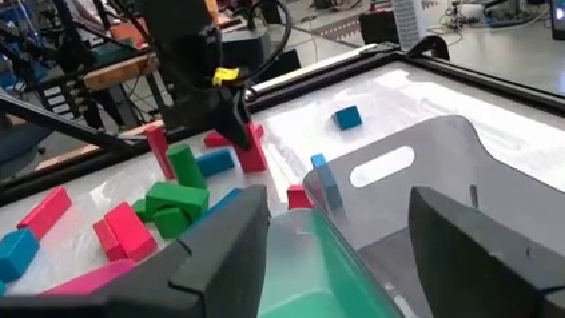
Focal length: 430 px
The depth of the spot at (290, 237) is 31.1 cm.
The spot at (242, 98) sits 49.6 cm from the camera.
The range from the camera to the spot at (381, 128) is 54.3 cm.
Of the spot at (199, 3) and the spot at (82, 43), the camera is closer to the spot at (199, 3).
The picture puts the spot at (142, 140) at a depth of 73.3 cm.
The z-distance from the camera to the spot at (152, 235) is 48.1 cm.
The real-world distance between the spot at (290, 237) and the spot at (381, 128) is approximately 27.7 cm.
